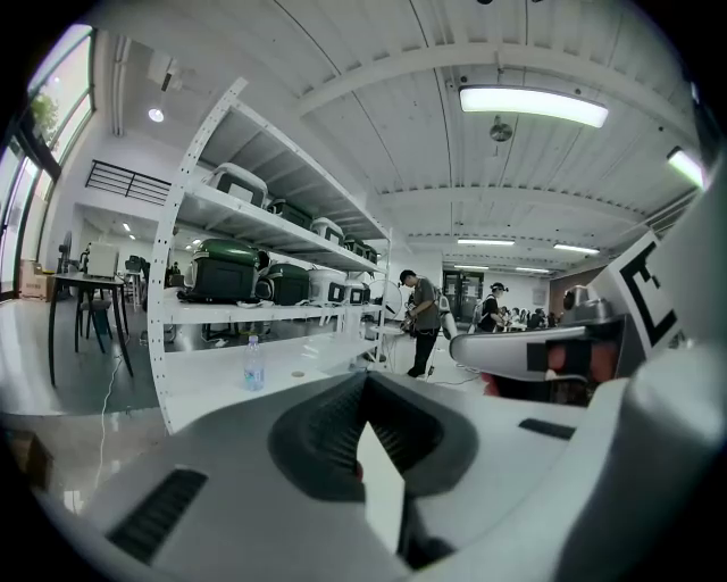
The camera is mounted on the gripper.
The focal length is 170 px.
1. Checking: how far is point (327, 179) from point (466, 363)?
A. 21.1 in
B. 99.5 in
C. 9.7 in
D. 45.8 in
D
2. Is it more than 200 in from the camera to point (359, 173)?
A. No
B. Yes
A
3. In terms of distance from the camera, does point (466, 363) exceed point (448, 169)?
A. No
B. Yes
A
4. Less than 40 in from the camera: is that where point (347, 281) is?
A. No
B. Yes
A
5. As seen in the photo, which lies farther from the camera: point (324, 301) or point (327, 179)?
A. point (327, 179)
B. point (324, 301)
B
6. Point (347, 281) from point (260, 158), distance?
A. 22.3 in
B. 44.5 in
B
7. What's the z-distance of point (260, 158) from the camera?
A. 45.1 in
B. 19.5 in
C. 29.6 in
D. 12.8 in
C
